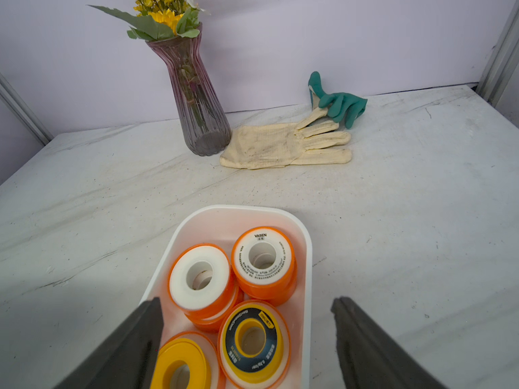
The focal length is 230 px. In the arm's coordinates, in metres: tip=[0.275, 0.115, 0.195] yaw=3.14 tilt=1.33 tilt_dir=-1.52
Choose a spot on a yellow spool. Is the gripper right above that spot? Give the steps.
Yellow spool: at (181, 352)
Spot straight below the gripper: below the picture
Offset right in the picture: about -0.090 m
Offset up in the picture: about 0.024 m
Picture right, in the arm's axes = (cos(yaw), sin(yaw)) = (cos(3.14), sin(3.14)) = (-1.000, 0.002)
Picture up, in the arm's axes = (-sin(yaw), cos(yaw)) = (-0.002, -1.000)
Move = offset right * picture right + offset up * picture up = -0.090 * (-1.000, 0.002) + 0.024 * (-0.002, -1.000) = (0.090, -0.024) m
Target = tip + move = (0.275, 0.115) + (0.090, -0.024) = (0.365, 0.091) m
Length of the move = sqrt(0.090^2 + (-0.024)^2) = 0.093 m
Lined up (within 0.02 m)? 0.093 >= 0.02, so no
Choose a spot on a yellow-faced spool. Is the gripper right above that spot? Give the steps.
Yellow-faced spool: at (253, 337)
Spot straight below the gripper: below the picture
Offset right in the picture: about -0.022 m
Offset up in the picture: about 0.034 m
Picture right, in the arm's axes = (cos(yaw), sin(yaw)) = (cos(3.14), sin(3.14)) = (-1.000, 0.002)
Picture up, in the arm's axes = (-sin(yaw), cos(yaw)) = (-0.002, -1.000)
Move = offset right * picture right + offset up * picture up = -0.022 * (-1.000, 0.002) + 0.034 * (-0.002, -1.000) = (0.022, -0.034) m
Target = tip + move = (0.275, 0.115) + (0.022, -0.034) = (0.297, 0.081) m
Length of the move = sqrt(0.022^2 + (-0.034)^2) = 0.040 m
Lined up (within 0.02 m)? 0.040 >= 0.02, so no
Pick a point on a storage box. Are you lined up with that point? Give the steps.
Storage box: at (217, 224)
Spot straight below the gripper: below the picture
Offset right in the picture: about -0.068 m
Offset up in the picture: about 0.164 m
Picture right, in the arm's axes = (cos(yaw), sin(yaw)) = (cos(3.14), sin(3.14)) = (-1.000, 0.002)
Picture up, in the arm's axes = (-sin(yaw), cos(yaw)) = (-0.002, -1.000)
Move = offset right * picture right + offset up * picture up = -0.068 * (-1.000, 0.002) + 0.164 * (-0.002, -1.000) = (0.068, -0.164) m
Target = tip + move = (0.275, 0.115) + (0.068, -0.164) = (0.343, -0.049) m
Length of the move = sqrt(0.068^2 + (-0.164)^2) = 0.178 m
Lined up (within 0.02 m)? 0.178 >= 0.02, so no
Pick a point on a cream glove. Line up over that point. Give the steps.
Cream glove: at (275, 145)
Spot straight below the gripper: below the picture
Offset right in the picture: about 0.029 m
Offset up in the picture: about 0.351 m
Picture right, in the arm's axes = (cos(yaw), sin(yaw)) = (cos(3.14), sin(3.14)) = (-1.000, 0.002)
Picture up, in the arm's axes = (-sin(yaw), cos(yaw)) = (-0.002, -1.000)
Move = offset right * picture right + offset up * picture up = 0.029 * (-1.000, 0.002) + 0.351 * (-0.002, -1.000) = (-0.030, -0.351) m
Target = tip + move = (0.275, 0.115) + (-0.030, -0.351) = (0.245, -0.236) m
Length of the move = sqrt((-0.030)^2 + (-0.351)^2) = 0.352 m
Lined up before moving (within 0.02 m)? 0.352 >= 0.02, so no
